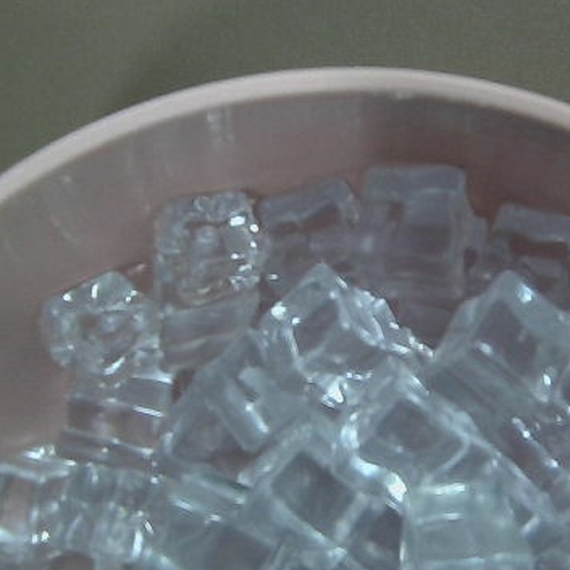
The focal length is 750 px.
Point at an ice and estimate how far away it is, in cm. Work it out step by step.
Position in the image: (100, 326)
Edges: (51, 356), (154, 305)
Apparent span = √((154 − 51)² + (356 − 305)²) = 115 px
Real span ≈ 2.5 cm
Distance from the camera = focal length × real span / apparent span = 750 × 2.5 / 115 = 16.3 cm
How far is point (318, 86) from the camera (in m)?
0.111
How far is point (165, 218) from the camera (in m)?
0.160
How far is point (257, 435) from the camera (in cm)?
16.6
